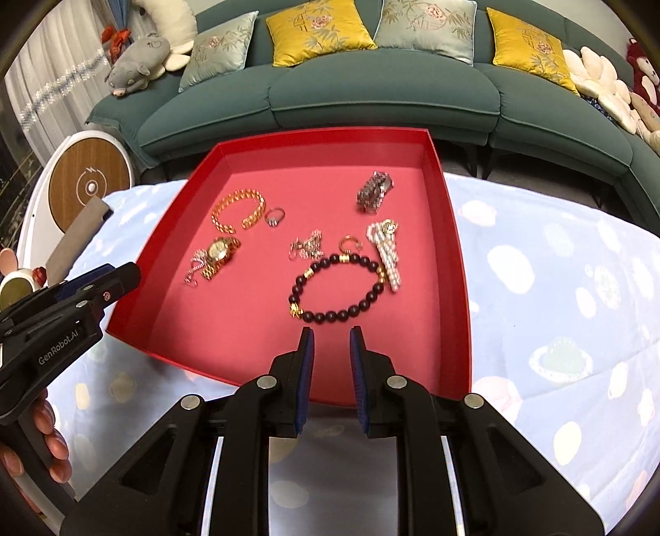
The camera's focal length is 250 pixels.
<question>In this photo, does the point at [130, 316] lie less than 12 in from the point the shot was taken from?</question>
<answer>Yes.</answer>
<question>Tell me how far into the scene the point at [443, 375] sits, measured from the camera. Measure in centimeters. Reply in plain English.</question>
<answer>The estimated depth of the point at [443, 375] from the camera is 13 cm.</answer>
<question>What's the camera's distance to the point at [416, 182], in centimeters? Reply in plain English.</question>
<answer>From the lens, the point at [416, 182] is about 24 cm away.</answer>
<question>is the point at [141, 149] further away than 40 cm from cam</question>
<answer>Yes.</answer>
